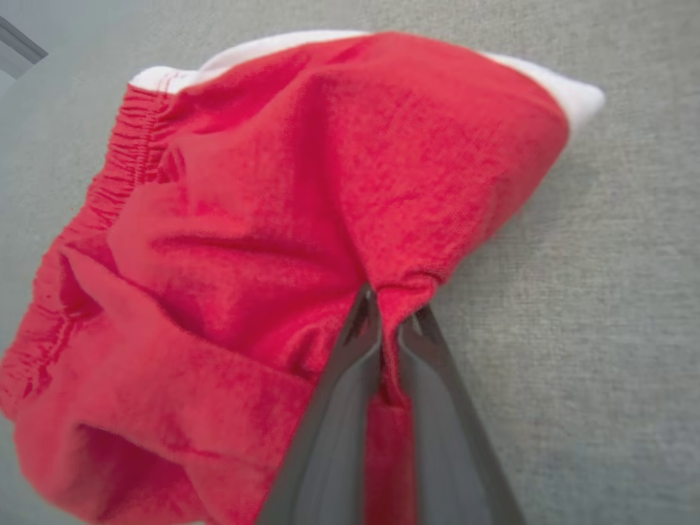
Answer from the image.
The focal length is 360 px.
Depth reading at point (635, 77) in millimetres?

It's roughly 111 millimetres from the lens.

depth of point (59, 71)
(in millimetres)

Close to 353 millimetres.

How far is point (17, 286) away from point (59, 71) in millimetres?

About 247 millimetres, straight-line.

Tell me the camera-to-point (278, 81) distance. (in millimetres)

I'd say 118 millimetres.

